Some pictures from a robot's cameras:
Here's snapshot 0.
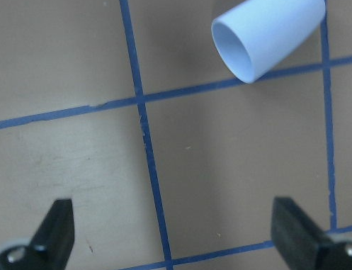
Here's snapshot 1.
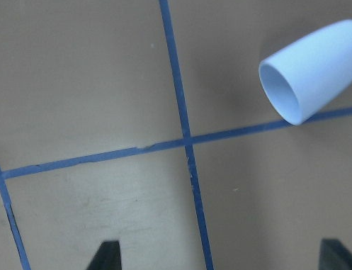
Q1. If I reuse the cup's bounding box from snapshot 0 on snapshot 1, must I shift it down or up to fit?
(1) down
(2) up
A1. (1)

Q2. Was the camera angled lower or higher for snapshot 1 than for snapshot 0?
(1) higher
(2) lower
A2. (1)

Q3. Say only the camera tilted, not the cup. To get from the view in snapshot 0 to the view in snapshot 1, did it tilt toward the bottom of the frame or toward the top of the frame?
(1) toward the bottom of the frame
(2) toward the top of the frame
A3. (2)

